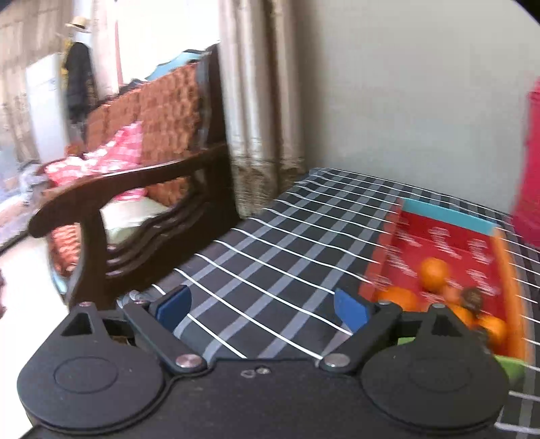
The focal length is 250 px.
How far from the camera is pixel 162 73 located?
79.2cm

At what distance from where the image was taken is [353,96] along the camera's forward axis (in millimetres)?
526

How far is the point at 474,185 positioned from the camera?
1.381 feet

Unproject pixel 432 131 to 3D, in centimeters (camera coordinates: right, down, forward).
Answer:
(37.8, -22.1, 44.3)

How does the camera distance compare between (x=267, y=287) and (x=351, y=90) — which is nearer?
(x=267, y=287)

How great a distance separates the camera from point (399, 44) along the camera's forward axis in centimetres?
38.9

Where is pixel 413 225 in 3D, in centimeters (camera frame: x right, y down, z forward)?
(22.5, -0.6, 33.0)

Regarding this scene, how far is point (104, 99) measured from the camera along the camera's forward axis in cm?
131.8

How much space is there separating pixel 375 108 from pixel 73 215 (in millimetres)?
713

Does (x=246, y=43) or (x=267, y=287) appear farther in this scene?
(x=246, y=43)

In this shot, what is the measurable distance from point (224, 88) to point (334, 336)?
2.039 ft

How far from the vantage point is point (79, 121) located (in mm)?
1459

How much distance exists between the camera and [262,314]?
249 millimetres

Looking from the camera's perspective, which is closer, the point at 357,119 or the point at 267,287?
the point at 267,287

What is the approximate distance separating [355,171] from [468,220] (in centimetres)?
37.5

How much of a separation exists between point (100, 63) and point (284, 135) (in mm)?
1652

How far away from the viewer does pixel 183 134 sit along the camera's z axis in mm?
709

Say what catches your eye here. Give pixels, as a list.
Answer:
- wooden armchair (135,189)
